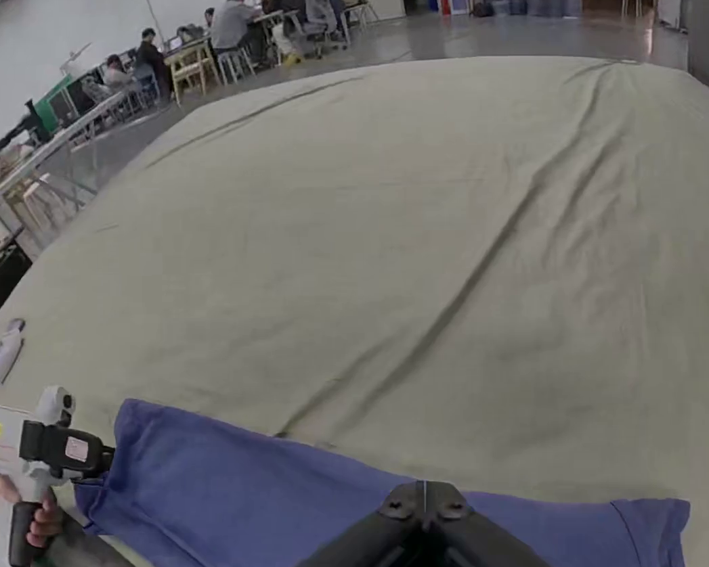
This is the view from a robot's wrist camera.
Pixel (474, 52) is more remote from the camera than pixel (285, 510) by 115.3 inches.
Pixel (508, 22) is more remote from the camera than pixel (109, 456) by 155.3 inches.
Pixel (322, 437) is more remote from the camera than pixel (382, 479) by 2.1 inches.
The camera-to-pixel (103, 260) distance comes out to 29.6 inches.
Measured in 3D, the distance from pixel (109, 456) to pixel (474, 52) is 157.6 inches.
